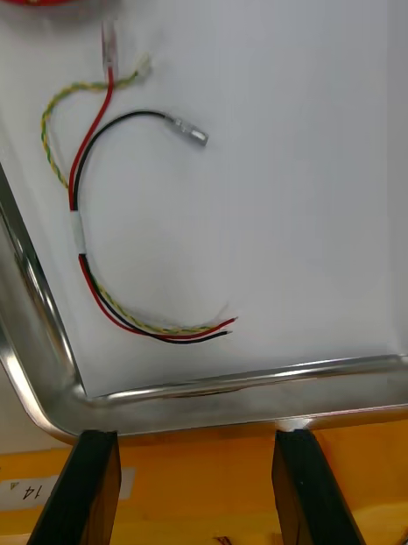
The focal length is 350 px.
In this picture, how far from the camera is the yellow bin at pixel 196,495? Reply in plain English.
The depth is 7.3 in.
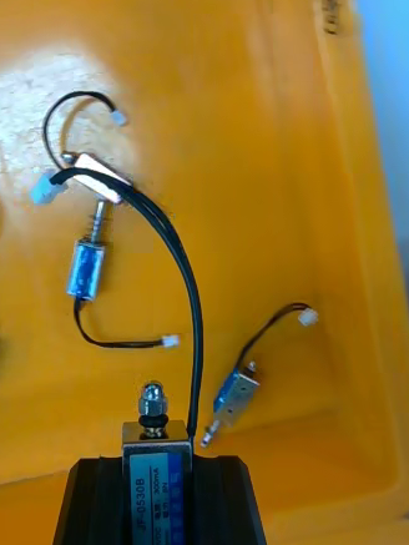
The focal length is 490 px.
In this picture, how far from the camera is the point at 187,106? Reply in plain English.
The depth is 9.9 in.
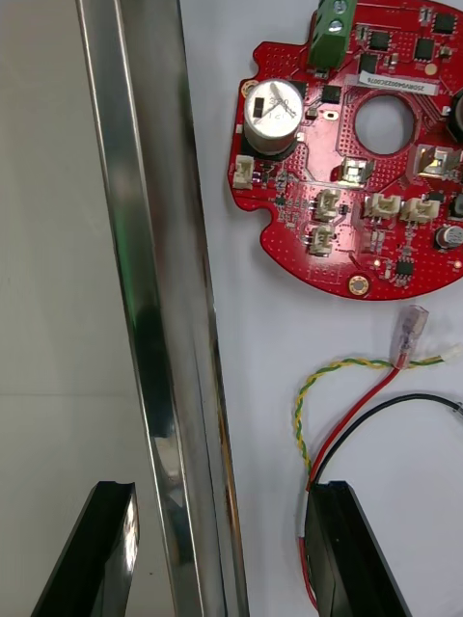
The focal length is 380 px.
In this picture, how far from the camera is the round red circuit board at pixel 358,165? Reply in plain English.
The depth is 4.6 in.
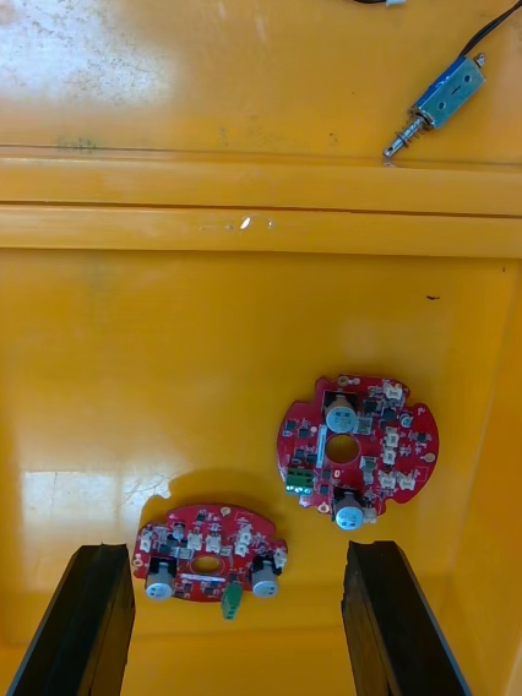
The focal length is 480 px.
In this picture, how far from the camera is the point at 64,186? Reply in plain English.
The depth is 6.4 in.
